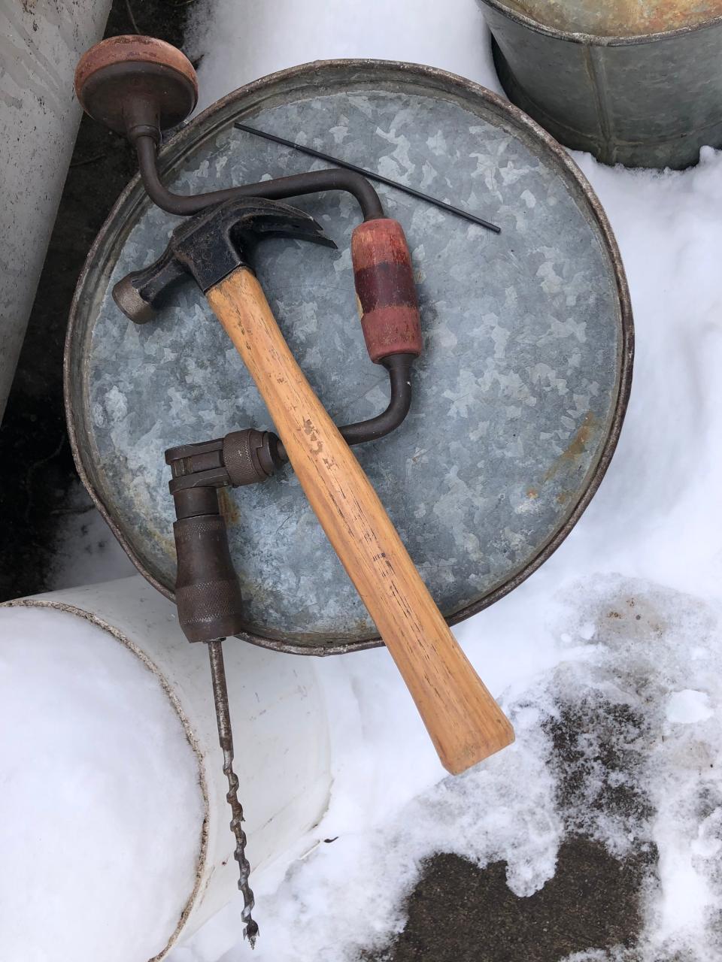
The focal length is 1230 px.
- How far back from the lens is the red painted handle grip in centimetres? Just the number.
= 67.5
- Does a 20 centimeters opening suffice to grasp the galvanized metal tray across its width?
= no
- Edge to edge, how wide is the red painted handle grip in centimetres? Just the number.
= 3.2
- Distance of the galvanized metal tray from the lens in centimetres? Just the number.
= 71.1
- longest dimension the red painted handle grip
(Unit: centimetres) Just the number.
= 7.3
